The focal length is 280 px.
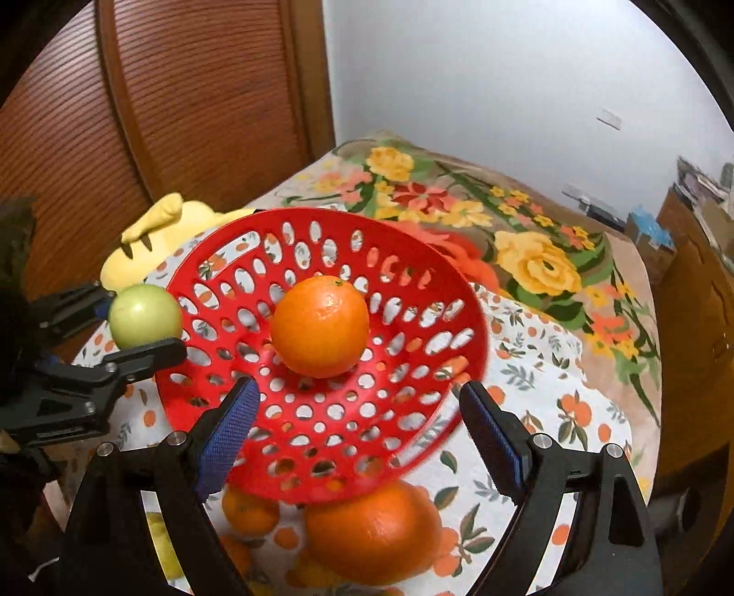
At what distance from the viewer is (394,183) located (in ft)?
3.282

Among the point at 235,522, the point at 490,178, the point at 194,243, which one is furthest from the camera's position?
the point at 490,178

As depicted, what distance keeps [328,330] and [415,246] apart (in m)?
0.101

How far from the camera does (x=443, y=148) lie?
5.662 feet

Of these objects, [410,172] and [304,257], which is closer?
[304,257]

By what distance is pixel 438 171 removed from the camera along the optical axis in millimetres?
1032

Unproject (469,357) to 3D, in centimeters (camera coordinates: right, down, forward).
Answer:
(6.6, 3.2, 15.8)

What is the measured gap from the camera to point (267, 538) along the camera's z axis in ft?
0.510

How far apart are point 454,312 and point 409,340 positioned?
0.158ft

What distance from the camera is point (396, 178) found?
101.4cm

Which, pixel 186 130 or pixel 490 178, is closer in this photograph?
pixel 186 130

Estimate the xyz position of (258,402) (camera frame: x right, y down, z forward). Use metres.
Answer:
(-0.044, 0.043, 0.113)

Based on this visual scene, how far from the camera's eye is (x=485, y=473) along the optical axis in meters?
0.182

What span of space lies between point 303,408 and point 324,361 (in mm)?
62

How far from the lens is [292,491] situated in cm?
11.4

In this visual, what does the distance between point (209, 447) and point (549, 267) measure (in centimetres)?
88.7

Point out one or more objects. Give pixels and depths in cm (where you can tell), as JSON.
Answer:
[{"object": "large orange", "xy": [321, 326], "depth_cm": 19.8}, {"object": "red perforated basket", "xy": [413, 413]}]

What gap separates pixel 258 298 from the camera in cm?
26.4
